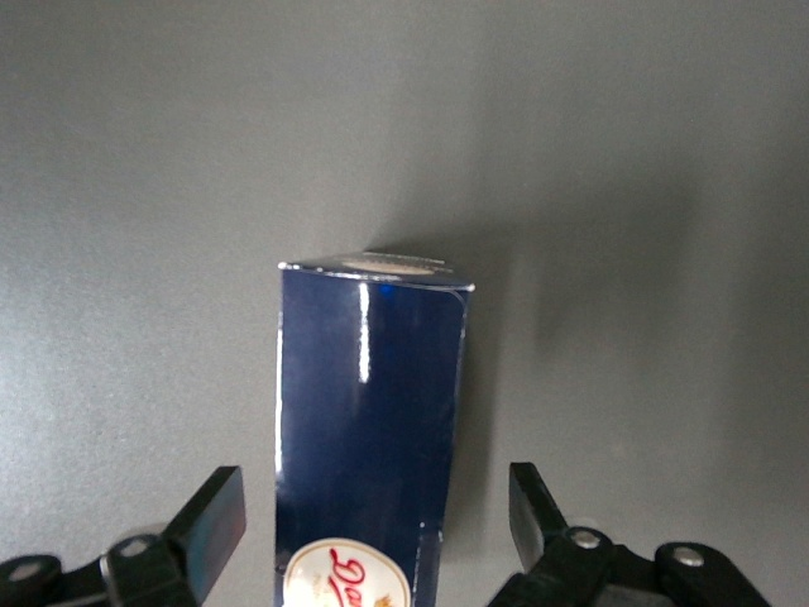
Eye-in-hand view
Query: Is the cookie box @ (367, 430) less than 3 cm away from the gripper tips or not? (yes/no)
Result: no
